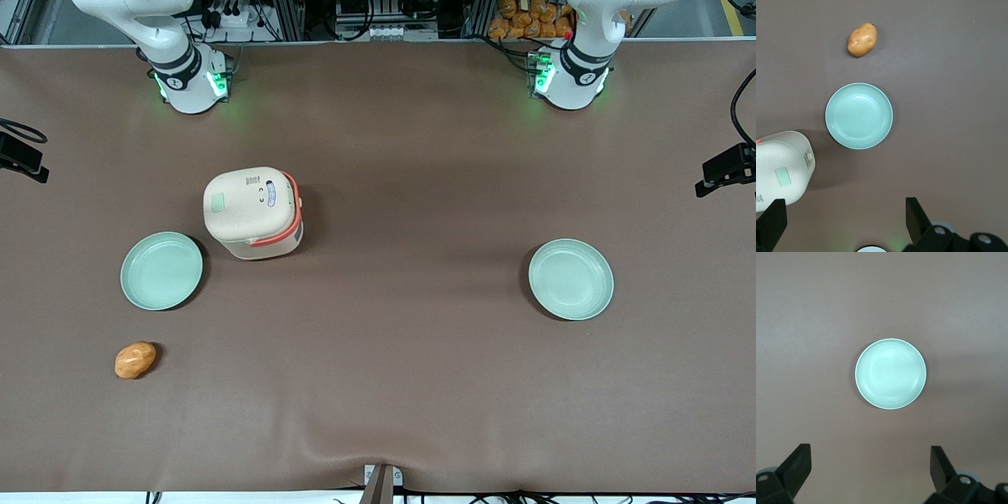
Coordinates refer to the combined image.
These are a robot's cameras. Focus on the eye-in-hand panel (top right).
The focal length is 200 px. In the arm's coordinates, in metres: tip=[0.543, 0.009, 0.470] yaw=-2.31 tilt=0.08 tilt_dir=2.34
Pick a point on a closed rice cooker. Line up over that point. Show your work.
Closed rice cooker: at (769, 170)
Spot straight below the gripper: (858, 111)
Gap right in the picture ≈ -0.204 m
Gap up in the picture ≈ -0.105 m
Picture right, in the arm's axes = (cos(yaw), sin(yaw)) = (cos(-2.31), sin(-2.31)) = (-0.674, -0.739)
Picture up, in the arm's axes = (-sin(yaw), cos(yaw)) = (0.739, -0.674)
Move = gap right × picture right + gap up × picture up = -0.204 × (-0.674, -0.739) + (-0.105) × (0.739, -0.674) = (0.060, 0.222) m
Goal = tip + move = (0.543, 0.009) + (0.060, 0.222) = (0.603, 0.231) m
Distance to move = √(0.060² + 0.222²) = 0.230 m
Lined up to begin with (within 0.02 m)? 0.230 ≥ 0.02, so no
